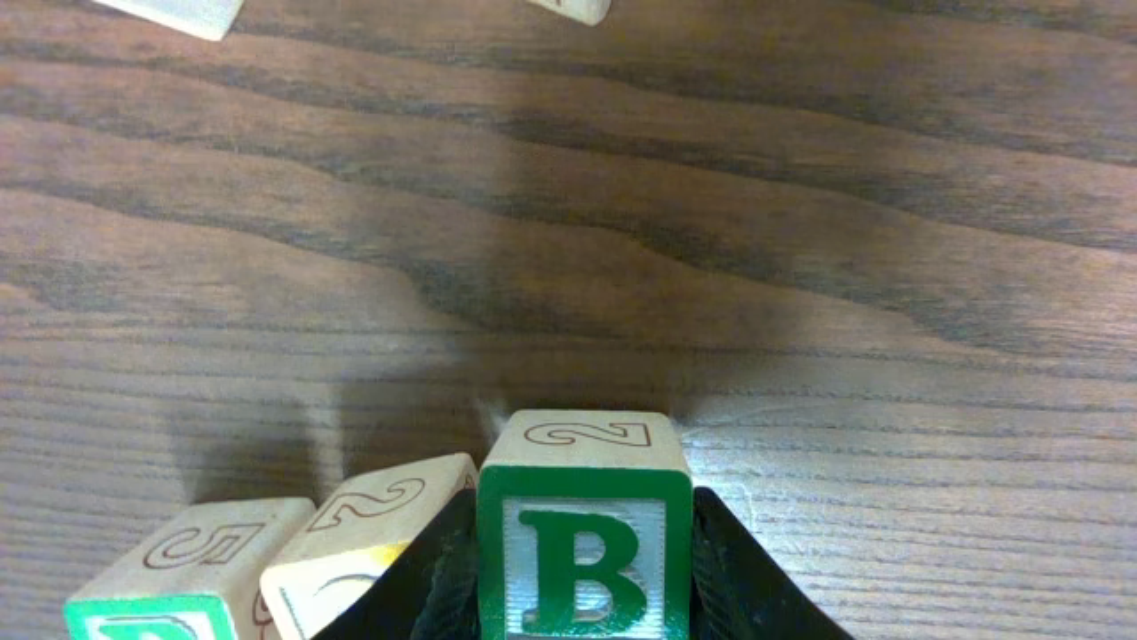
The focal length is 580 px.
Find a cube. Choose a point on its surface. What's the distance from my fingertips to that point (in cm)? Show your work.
Where the fingertips would meet: pixel (566, 525), depth ≈ 9.5 cm
Cube: pixel (587, 477), depth ≈ 7.9 cm
Forward = object depth - fingertip depth = 7.9 - 9.5 = -1.6 cm
Right of the fingertips ≈ 0.3 cm
Down from the fingertips ≈ -1.2 cm
Distance = √(forward² + right² + down²) = √((-1.6)² + 0.3² + (-1.2)²) = 2.0 cm
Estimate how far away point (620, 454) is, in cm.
8.5
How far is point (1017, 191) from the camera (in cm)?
9.8
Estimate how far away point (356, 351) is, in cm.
11.4
